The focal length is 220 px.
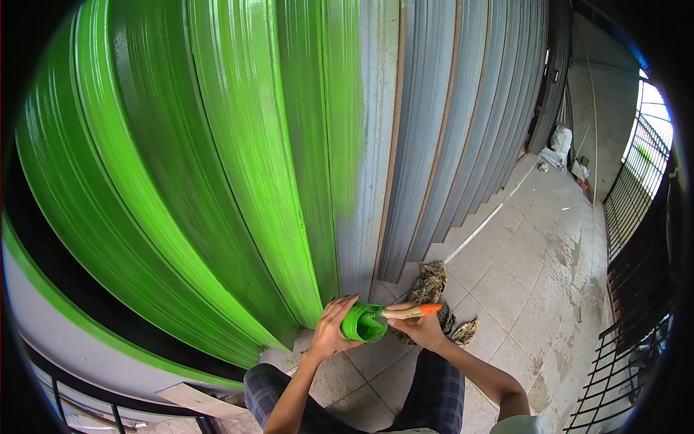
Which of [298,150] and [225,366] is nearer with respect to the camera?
[298,150]

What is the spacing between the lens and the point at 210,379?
1.372 feet

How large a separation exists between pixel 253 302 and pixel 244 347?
27.9 centimetres

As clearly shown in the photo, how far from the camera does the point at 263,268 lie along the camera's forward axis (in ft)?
1.42

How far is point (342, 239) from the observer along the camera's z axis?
506mm

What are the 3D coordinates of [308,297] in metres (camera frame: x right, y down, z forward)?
(-0.085, 0.170, 0.505)

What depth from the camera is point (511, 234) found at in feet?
3.43

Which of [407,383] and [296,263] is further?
[407,383]

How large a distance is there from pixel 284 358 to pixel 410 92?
0.85 m

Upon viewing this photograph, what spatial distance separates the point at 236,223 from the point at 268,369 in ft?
1.12

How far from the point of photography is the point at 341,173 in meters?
0.38

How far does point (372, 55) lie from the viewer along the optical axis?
0.24 m

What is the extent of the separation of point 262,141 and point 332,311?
1.113 feet

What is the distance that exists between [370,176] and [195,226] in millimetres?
292

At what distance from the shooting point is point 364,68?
0.25 m

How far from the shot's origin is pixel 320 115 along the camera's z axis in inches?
11.41

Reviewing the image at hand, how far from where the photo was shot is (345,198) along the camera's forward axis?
42.1 centimetres

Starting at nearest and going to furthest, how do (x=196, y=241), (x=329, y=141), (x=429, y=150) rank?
(x=196, y=241) → (x=329, y=141) → (x=429, y=150)

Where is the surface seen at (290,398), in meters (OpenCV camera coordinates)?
(-0.105, 0.334, 0.322)

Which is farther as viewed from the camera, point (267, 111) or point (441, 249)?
point (441, 249)

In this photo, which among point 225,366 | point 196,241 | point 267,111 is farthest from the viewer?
point 225,366

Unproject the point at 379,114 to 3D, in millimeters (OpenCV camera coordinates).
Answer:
(52, -167, 304)

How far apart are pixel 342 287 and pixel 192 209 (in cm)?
50.5
